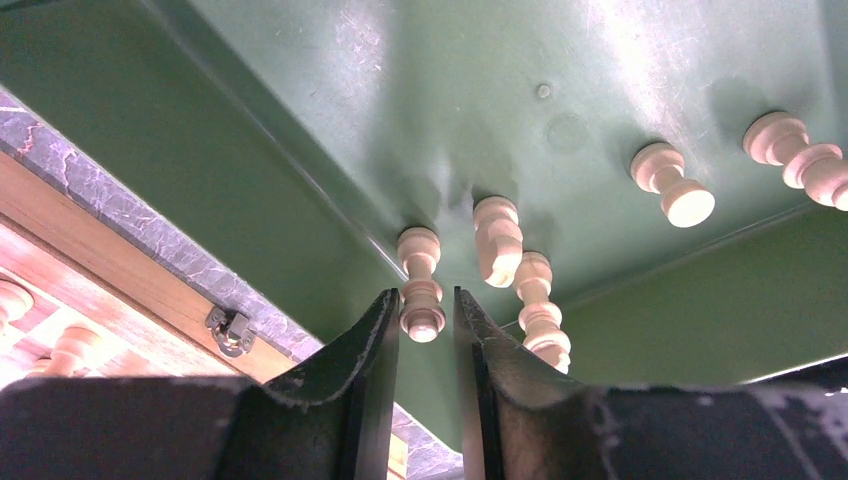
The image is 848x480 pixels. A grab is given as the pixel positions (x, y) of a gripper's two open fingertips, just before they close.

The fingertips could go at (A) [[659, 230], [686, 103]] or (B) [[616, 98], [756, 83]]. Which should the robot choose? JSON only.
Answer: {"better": "A", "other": "misses"}

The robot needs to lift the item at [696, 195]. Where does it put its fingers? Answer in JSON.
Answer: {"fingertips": [[613, 203], [712, 137]]}

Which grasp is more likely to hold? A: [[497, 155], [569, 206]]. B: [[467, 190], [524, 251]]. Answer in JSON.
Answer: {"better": "B", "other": "slips"}

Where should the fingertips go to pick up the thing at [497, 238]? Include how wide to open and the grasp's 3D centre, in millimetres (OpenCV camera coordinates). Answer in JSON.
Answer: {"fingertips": [[463, 196], [525, 248]], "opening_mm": 34, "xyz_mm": [24, -7, 163]}

